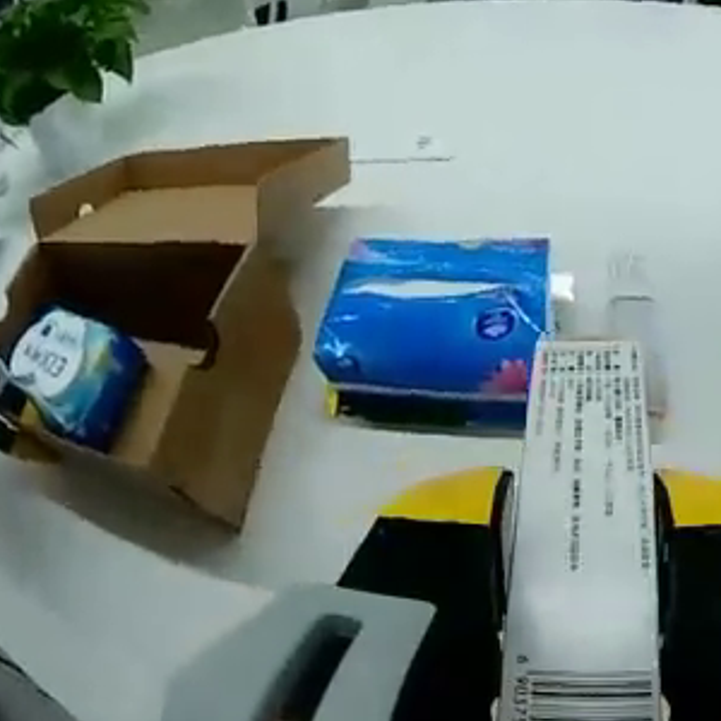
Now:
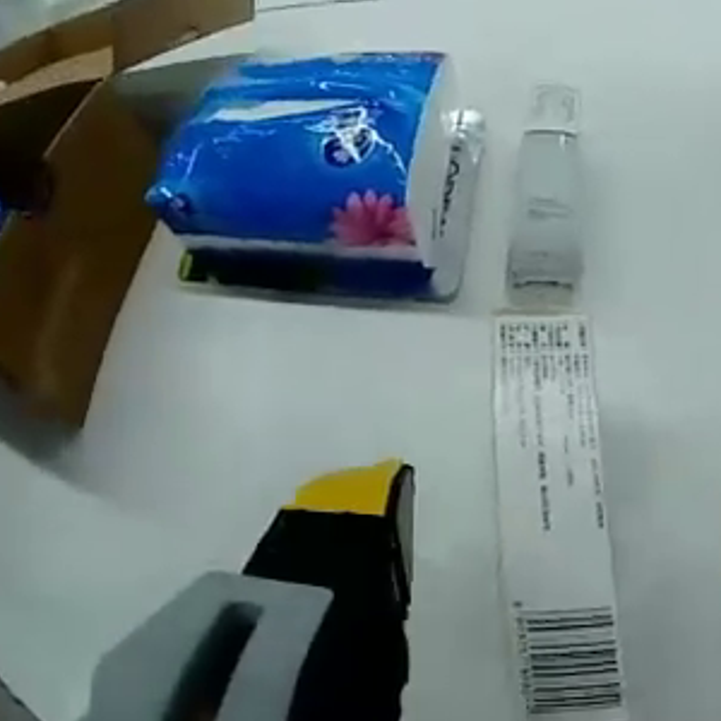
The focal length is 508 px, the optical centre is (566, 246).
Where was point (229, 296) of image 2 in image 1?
[378, 429]
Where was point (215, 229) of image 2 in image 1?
[376, 381]
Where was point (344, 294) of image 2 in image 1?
[483, 428]
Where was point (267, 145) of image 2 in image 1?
[424, 319]
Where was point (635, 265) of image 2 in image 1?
[699, 393]
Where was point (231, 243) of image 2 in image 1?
[385, 390]
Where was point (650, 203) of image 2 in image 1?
[704, 344]
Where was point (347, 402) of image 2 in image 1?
hidden
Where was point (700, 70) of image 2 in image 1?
out of view
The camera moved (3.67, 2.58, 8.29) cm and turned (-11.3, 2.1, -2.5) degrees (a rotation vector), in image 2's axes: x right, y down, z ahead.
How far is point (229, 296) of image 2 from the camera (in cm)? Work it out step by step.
Match in image 1: (378, 429)
Lens distortion: too large to triangulate
Estimated depth ≈ 20.4 cm
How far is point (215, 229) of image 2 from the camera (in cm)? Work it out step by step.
Match in image 1: (376, 381)
Lens distortion: too large to triangulate
Estimated depth ≈ 18.3 cm
